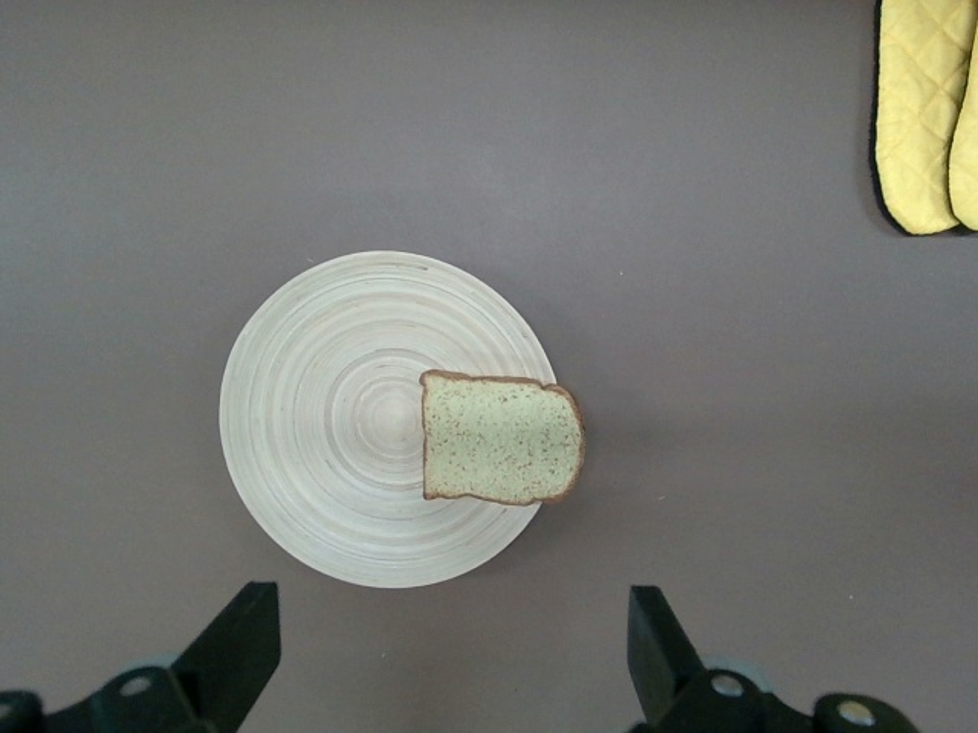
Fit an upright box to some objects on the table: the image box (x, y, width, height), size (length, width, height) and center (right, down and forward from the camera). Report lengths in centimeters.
1. round white plate: [220, 252, 335, 336], [29.5, 27.5, 3.7], [-9.4, 5.1, 53.5] cm

